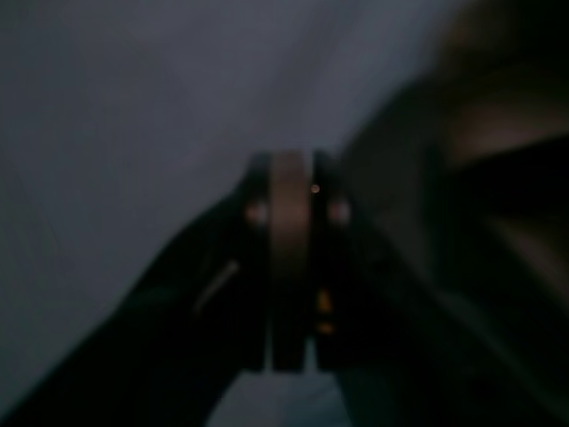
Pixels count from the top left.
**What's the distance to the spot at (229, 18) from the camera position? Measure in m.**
About 0.179 m.

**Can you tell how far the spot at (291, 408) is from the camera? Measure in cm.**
About 17.5 cm.

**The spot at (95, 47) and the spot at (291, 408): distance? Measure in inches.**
About 5.8 in.

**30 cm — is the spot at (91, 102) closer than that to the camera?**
Yes.

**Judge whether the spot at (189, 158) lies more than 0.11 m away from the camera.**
Yes.

